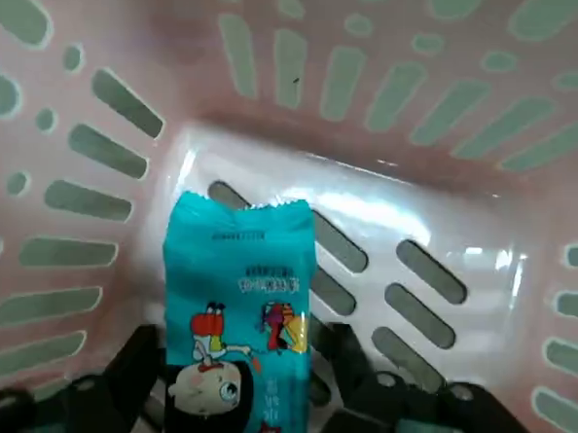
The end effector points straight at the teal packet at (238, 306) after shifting 0 inches to the left and 1 inch up.
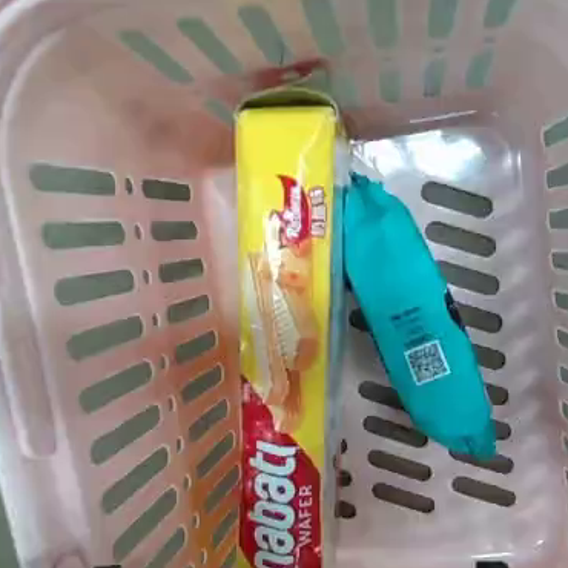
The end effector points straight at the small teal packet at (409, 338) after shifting 1 inch to the right and 2 inches up.
